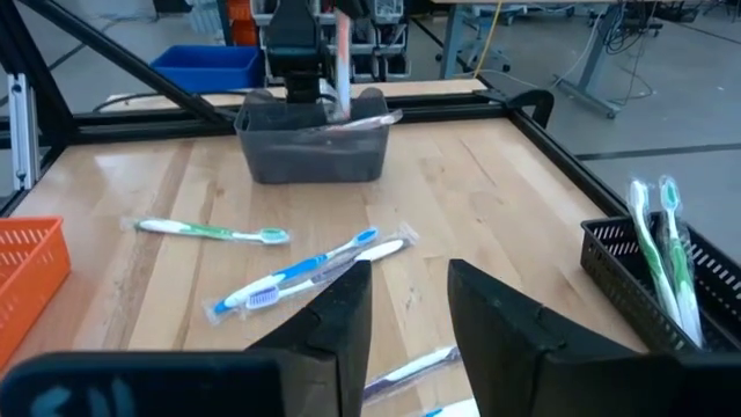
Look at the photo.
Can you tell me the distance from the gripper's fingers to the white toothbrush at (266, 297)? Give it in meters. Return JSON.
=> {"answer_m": 0.279}
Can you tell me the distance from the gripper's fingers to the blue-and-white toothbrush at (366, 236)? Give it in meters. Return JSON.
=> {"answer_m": 0.315}
